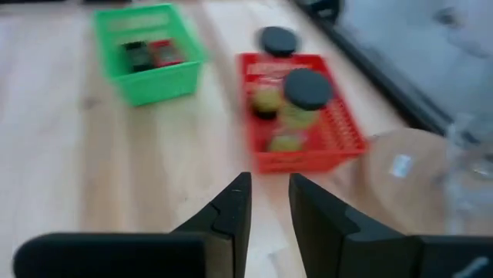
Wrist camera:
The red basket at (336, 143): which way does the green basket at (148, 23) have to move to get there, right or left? right
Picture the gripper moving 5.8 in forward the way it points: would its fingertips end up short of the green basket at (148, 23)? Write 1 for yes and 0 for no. 1
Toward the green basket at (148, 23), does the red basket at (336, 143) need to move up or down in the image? up
